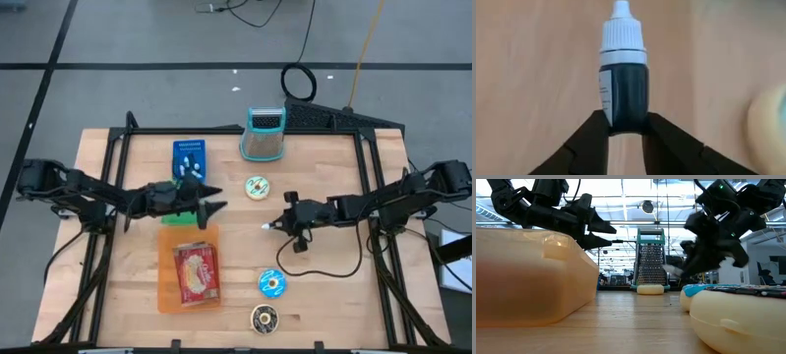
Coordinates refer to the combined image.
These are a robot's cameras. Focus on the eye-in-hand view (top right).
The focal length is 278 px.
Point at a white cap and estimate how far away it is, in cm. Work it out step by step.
Position in the image: (622, 34)
Opposite edges: (603, 33), (640, 31)
Size in pixels = sqrt((640 - 603)^2 + (33 - 31)^2) = 37 px
Actual size ≈ 1.5 cm
Depth = focal length * actual size / size in pixels = 278 * 1.5 / 37 = 11.3 cm
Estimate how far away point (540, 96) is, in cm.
16.1
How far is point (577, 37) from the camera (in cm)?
18.6
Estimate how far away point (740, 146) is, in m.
0.179
